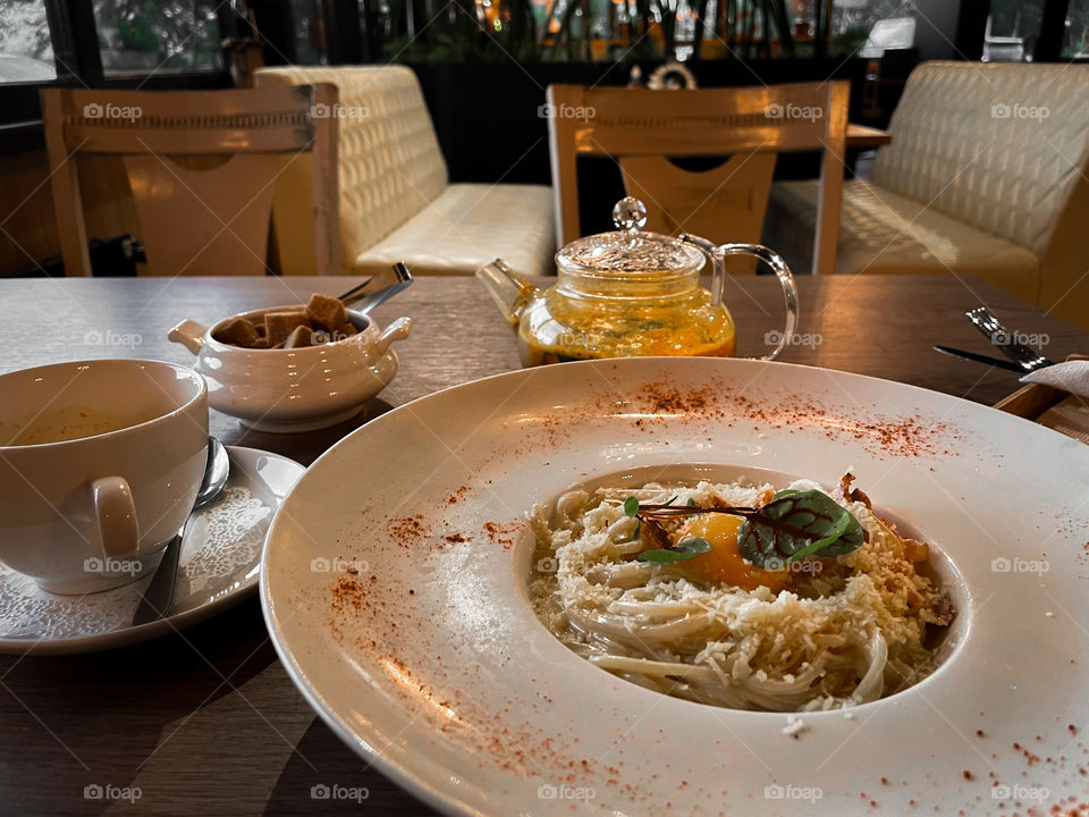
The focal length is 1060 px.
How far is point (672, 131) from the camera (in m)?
1.368
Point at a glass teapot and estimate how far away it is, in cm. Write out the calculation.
Location: (631, 297)
Endpoints: (497, 302), (794, 288)
Size in the image = sqrt((794 - 497)**2 + (302 - 288)**2) = 297 px
Actual size ~ 20.3 cm
Distance = focal length * actual size / size in the image = 1060 * 20.3 / 297 = 72.5 cm
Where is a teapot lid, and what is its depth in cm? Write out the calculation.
Location: (630, 247)
Endpoints: (556, 253), (702, 253)
Size in the image = 702 - 556 = 146 px
Actual size ~ 10.0 cm
Distance = focal length * actual size / size in the image = 1060 * 10.0 / 146 = 72.6 cm
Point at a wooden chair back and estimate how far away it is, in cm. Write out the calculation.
Location: (701, 136)
Endpoints: (549, 143), (842, 157)
Size in the image = sqrt((842 - 549)**2 + (157 - 143)**2) = 293 px
Actual size ~ 37.5 cm
Distance = focal length * actual size / size in the image = 1060 * 37.5 / 293 = 135.7 cm
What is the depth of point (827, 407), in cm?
65.6
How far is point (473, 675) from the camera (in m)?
0.455
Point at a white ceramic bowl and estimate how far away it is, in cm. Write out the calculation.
Location: (293, 375)
Endpoints: (200, 372), (395, 372)
Size in the image = 395 - 200 = 195 px
Actual size ~ 12.8 cm
Distance = focal length * actual size / size in the image = 1060 * 12.8 / 195 = 69.6 cm
